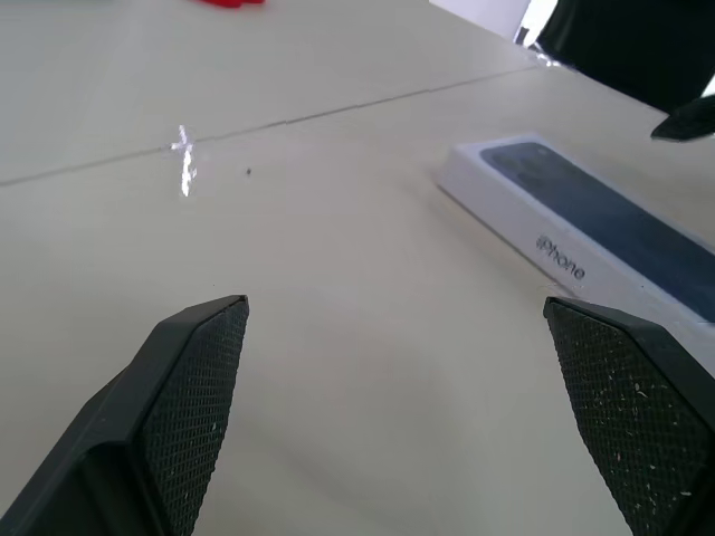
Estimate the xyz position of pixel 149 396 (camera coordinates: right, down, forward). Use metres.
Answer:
(-0.029, 0.017, 0.060)

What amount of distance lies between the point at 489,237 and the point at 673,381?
197 mm

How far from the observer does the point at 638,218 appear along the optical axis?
25.9 cm

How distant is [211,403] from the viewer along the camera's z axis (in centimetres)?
7.9

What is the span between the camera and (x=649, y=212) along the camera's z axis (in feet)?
0.885

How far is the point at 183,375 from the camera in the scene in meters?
0.067

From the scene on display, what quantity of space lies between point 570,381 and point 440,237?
158mm

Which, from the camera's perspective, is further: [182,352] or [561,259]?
[561,259]

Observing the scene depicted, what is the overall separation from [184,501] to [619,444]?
72mm

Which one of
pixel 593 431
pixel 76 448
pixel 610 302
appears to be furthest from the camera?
pixel 610 302

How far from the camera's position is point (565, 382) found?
9.5 cm

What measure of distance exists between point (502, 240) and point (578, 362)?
17.4 cm

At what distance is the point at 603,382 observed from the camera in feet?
0.261

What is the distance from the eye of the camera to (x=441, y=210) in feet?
0.869

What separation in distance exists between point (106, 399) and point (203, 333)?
0.062 feet

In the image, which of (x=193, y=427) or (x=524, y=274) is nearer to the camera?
(x=193, y=427)

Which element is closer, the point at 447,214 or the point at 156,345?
the point at 156,345

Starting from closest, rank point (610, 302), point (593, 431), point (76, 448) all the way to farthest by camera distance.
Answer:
1. point (76, 448)
2. point (593, 431)
3. point (610, 302)

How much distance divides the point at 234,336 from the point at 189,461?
30 millimetres

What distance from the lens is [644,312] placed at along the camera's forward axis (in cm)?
20.7

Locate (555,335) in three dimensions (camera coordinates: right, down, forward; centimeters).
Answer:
(4.5, 1.5, 10.0)

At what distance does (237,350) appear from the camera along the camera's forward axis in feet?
0.313

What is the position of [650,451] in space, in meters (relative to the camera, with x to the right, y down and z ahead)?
(0.045, 0.028, 0.067)
